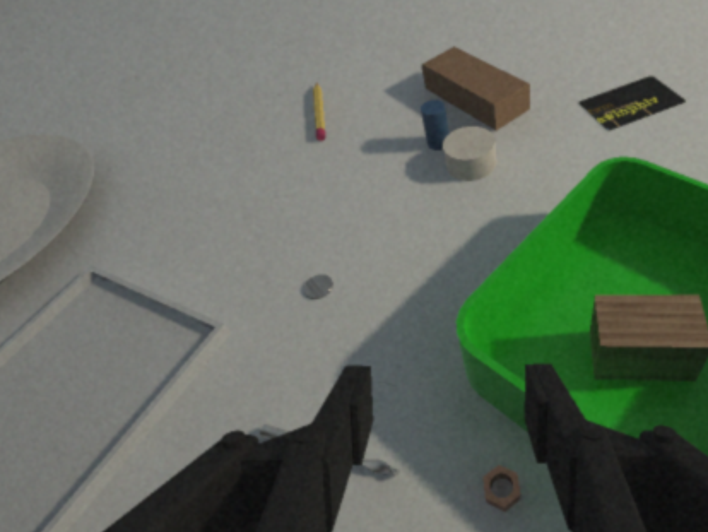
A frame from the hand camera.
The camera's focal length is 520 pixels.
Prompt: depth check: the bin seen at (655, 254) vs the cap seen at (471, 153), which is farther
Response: cap

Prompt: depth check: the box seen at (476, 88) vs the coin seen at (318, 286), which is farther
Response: box

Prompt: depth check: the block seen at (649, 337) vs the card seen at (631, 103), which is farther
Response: card

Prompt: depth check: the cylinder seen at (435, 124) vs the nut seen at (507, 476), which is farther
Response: cylinder

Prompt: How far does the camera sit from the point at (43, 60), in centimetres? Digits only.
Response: 82.7

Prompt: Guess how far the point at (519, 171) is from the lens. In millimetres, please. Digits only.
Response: 438

